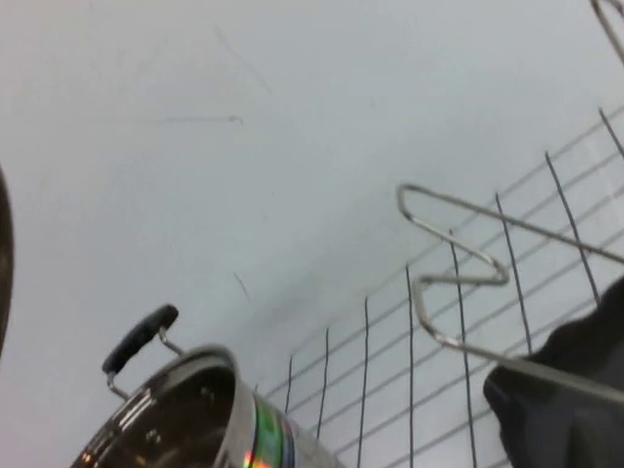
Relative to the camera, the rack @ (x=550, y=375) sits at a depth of 0.437 m.
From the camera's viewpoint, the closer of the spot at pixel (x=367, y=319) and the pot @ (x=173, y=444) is the pot @ (x=173, y=444).
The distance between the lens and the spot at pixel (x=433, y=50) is 0.525 m.
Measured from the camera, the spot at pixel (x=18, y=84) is 0.551 m away.
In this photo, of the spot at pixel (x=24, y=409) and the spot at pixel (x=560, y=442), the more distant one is the spot at pixel (x=24, y=409).
